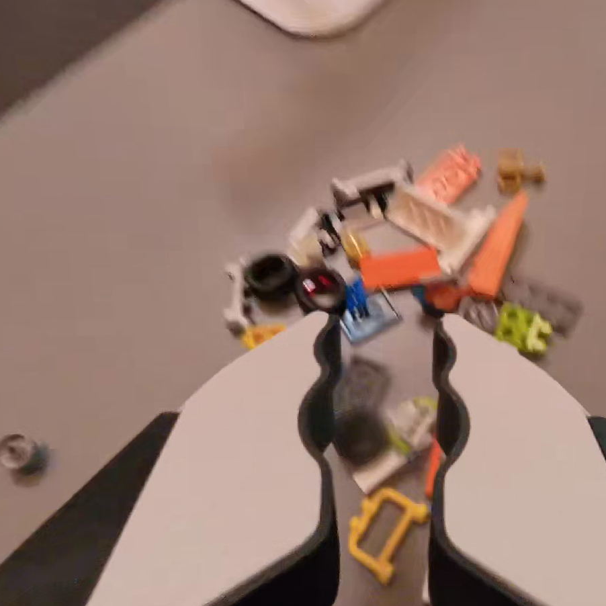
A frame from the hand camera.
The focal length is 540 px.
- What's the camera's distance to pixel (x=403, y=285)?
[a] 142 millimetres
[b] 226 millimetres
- b
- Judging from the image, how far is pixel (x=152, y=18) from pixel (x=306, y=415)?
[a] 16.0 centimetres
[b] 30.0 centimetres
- b
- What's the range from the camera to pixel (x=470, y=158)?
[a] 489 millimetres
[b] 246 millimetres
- b
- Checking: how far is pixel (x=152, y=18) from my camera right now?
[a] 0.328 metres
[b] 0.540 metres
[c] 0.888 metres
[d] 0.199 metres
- a
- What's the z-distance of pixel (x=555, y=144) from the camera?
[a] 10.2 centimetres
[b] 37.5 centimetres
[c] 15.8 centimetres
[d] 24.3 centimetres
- d
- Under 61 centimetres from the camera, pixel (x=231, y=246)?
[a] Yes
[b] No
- a
